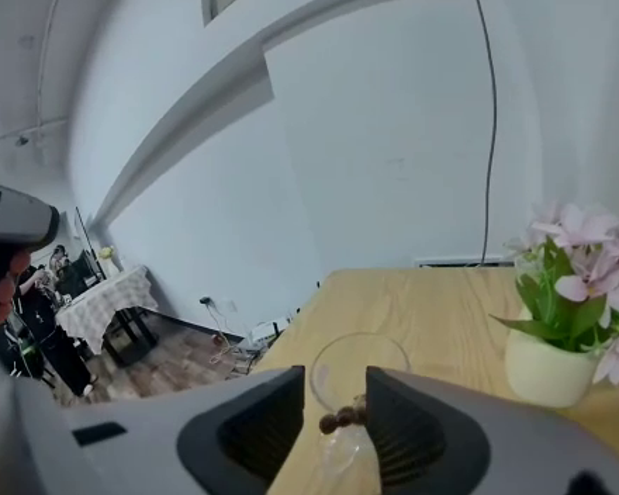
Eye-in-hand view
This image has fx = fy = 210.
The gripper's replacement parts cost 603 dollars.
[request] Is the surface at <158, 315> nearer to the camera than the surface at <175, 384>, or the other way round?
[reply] surface at <175, 384>
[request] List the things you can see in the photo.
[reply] A gripper, a clear glass, small brown balls, a wooden table, a pot of pink flowers, a hanging cable, white walls, a cloth-covered table and a person.
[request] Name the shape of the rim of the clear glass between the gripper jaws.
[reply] Round
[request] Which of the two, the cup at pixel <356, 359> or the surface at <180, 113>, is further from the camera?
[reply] surface at <180, 113>
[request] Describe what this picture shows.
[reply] A gripper with dark jaw tips reaches toward a clear glass at a light wooden table, with a pot of pink flowers on the right and a person standing near a cloth-covered table in the background.
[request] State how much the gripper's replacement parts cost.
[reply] 603 dollars
